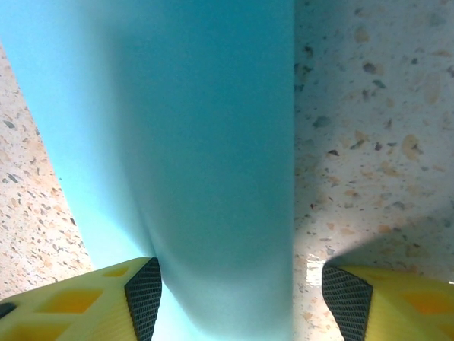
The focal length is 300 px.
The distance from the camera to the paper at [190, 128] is 8.0 cm.
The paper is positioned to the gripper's left.
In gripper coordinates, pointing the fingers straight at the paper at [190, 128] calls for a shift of 1.6 cm left and 4.5 cm up.
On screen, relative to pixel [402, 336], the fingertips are higher.
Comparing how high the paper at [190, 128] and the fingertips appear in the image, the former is higher.
